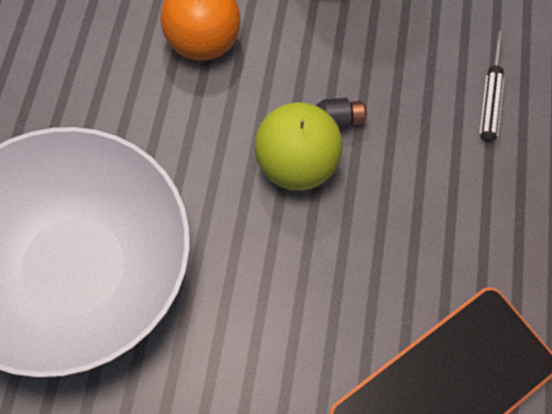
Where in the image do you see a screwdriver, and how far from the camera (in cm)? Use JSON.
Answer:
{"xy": [492, 98], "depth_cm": 59.1}

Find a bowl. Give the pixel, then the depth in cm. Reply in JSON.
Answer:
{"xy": [72, 250], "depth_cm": 53.6}

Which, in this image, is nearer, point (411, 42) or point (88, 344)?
point (88, 344)

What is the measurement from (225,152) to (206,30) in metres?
0.094

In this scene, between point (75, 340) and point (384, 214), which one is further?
point (384, 214)

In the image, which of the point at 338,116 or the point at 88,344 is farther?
the point at 338,116

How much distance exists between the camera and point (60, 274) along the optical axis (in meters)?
0.528

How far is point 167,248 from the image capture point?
20.26 inches

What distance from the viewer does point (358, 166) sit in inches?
22.72

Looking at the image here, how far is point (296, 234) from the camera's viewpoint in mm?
553

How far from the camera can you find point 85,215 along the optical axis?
21.49 inches

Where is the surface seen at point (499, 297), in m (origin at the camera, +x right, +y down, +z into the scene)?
(0.163, 0.066, 0.534)

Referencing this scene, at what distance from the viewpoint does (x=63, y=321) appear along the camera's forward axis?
515mm

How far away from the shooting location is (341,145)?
1.758 ft

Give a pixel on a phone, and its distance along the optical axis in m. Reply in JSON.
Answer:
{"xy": [454, 374], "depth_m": 0.511}

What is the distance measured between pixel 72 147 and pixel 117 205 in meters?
0.053

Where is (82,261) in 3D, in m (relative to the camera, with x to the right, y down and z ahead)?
(-0.141, 0.040, 0.533)

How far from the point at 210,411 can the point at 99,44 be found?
1.023 ft

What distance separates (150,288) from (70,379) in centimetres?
8.2

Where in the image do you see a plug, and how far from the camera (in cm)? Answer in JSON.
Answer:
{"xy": [344, 111], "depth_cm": 56.7}

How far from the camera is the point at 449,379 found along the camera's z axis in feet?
1.672
